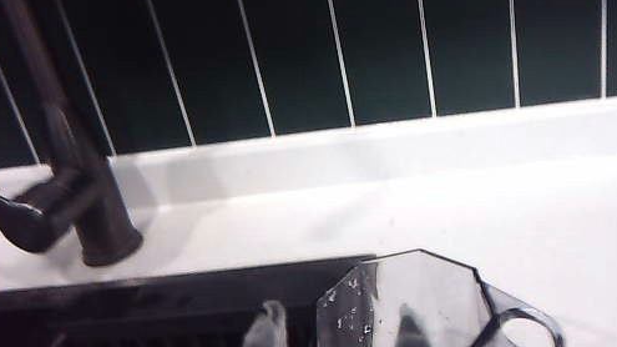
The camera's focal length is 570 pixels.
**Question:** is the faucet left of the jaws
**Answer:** Yes.

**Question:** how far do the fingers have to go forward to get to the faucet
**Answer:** Approximately 273 mm.

